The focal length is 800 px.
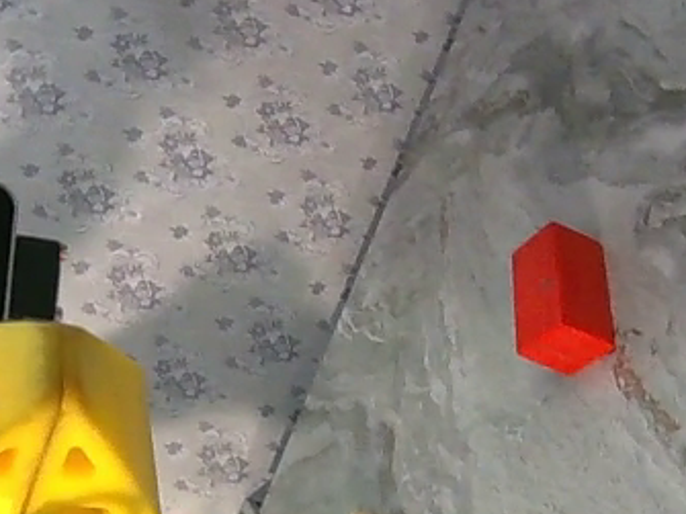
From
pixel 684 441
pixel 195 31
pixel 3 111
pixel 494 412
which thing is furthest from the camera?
pixel 195 31

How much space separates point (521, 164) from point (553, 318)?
16.2 centimetres

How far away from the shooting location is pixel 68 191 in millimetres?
625

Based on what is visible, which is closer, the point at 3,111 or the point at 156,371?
the point at 3,111

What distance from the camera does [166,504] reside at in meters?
0.668

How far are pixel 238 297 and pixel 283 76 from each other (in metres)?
0.188

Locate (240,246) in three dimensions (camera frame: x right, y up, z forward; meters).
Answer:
(-0.087, 0.008, 0.674)

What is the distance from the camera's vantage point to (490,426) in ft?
1.362

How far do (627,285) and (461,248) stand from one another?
15.8cm

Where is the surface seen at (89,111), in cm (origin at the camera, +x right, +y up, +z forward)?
(-20.3, 11.7, 62.7)

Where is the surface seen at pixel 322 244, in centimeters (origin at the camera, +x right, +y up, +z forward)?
(-1.9, 1.0, 69.7)

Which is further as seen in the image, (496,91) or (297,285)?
(297,285)

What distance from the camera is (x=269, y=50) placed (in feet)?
2.203

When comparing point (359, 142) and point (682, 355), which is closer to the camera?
point (682, 355)

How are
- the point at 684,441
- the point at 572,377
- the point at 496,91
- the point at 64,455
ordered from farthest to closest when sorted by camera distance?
the point at 496,91 → the point at 572,377 → the point at 684,441 → the point at 64,455

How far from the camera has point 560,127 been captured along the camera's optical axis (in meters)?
0.472

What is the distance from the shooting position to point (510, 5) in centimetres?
59.9

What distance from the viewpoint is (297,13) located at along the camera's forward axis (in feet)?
2.222

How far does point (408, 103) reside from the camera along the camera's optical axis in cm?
71.4

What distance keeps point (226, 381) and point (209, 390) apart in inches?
0.62

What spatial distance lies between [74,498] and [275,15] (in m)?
0.604

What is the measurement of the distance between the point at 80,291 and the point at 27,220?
7.2 centimetres

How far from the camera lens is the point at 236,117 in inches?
26.22
